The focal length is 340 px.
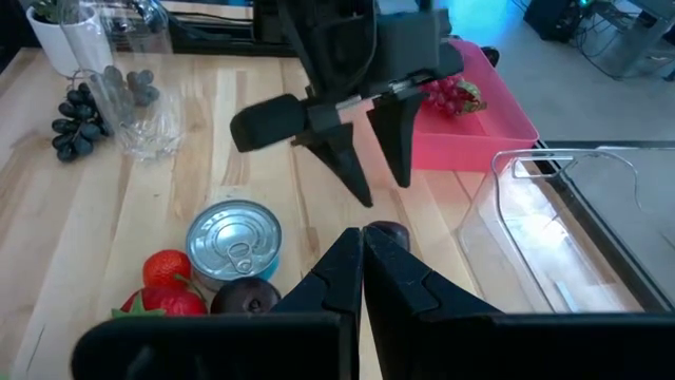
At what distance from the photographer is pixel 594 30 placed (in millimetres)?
2958

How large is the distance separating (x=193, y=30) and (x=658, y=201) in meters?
2.333

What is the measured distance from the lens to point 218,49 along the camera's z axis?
0.553 m

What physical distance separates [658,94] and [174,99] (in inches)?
139.52

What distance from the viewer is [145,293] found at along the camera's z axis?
0.798 feet

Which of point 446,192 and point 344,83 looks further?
point 446,192

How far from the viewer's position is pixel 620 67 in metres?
2.728

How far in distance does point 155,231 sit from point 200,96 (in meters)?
0.226

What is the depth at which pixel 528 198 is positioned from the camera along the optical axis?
0.449m

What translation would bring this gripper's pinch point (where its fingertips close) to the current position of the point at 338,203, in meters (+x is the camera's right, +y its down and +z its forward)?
(-0.008, 0.000, 0.289)

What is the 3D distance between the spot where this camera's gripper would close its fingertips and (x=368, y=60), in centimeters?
13.8

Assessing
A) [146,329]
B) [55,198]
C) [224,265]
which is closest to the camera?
[146,329]

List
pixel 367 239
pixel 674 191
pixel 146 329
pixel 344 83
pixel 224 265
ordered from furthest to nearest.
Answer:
pixel 674 191, pixel 224 265, pixel 344 83, pixel 367 239, pixel 146 329

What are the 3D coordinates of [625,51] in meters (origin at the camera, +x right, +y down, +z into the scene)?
(2.337, -1.090, 2.737)

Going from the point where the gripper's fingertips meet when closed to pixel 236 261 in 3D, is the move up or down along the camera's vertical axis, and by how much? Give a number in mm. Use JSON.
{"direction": "down", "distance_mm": 47}

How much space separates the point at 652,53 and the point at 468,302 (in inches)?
150.34

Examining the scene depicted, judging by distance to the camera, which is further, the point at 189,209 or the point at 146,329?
the point at 189,209

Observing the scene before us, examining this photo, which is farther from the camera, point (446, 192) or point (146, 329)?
point (446, 192)

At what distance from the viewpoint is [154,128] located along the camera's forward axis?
1.256ft

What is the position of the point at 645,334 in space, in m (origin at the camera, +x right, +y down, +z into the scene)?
(0.032, 0.015, 0.035)

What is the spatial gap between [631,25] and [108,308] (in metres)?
3.782

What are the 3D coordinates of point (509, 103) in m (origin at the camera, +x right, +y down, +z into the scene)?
(0.248, -0.118, 0.486)

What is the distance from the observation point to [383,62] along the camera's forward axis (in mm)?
201

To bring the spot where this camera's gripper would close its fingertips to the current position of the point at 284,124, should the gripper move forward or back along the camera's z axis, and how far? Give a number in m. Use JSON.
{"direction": "forward", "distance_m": 0.103}

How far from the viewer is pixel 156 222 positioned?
0.346m

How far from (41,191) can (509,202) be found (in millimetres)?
534

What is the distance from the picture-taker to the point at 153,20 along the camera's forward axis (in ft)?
1.018
